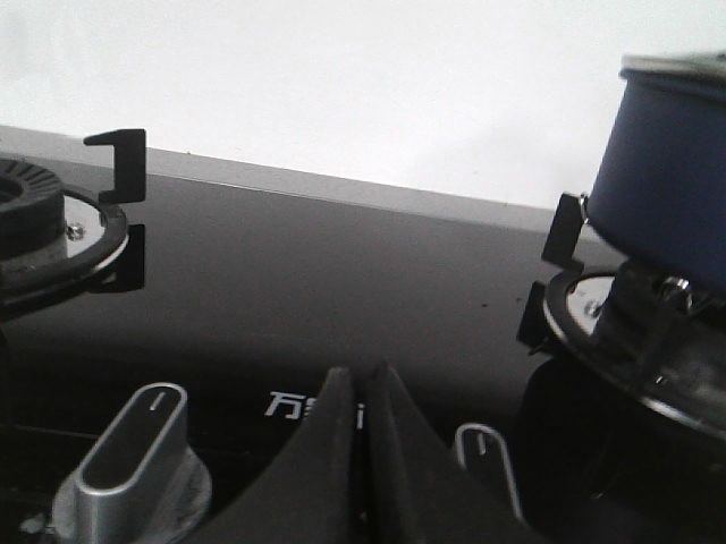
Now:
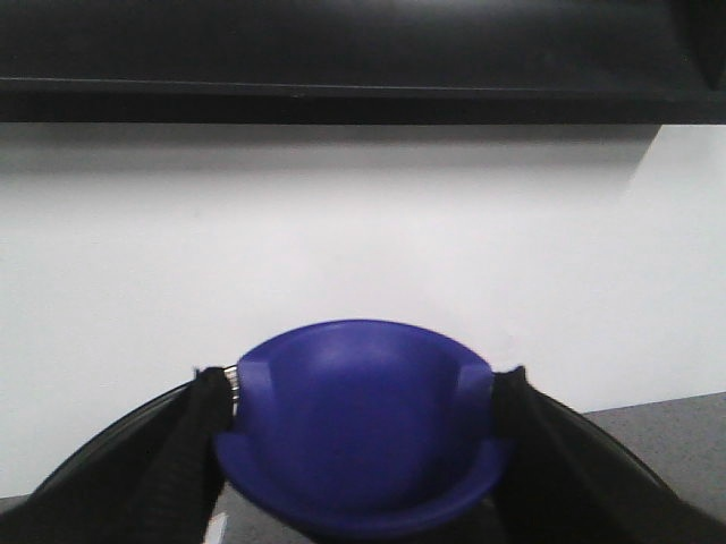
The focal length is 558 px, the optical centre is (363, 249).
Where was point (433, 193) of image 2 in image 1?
out of view
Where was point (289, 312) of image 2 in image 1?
[501, 46]
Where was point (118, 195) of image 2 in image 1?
out of view
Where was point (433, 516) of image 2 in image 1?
moved
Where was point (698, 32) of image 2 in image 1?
out of view
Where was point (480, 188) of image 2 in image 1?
out of view
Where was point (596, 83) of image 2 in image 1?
out of view
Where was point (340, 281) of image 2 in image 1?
[550, 26]
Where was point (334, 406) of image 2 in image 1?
out of view
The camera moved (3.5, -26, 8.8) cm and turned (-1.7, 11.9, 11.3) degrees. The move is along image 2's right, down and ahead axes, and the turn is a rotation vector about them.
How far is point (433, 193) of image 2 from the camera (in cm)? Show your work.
Same point in image 1: out of view, so can't triangulate
Depth by eye ≈ 42.5 cm
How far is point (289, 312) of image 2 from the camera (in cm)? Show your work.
Same point in image 1: (501, 46)
Lens distortion: small
With the camera's turn undone = (501, 46) rotated by (1.7, -11.9, -11.3) degrees = (341, 20)
Parallax in y = 20 - 312 = -292 px
Pixels from centre = 20 - 249 = -229 px
Depth = (focal length × move down - pixels from centre × move ahead) / parallax = (558 × (-26) - (-229) × 8.8) / (-292) = (-14508 - (-2015.2)) / (-292) = -12492.8 / (-292) = 42.8 cm
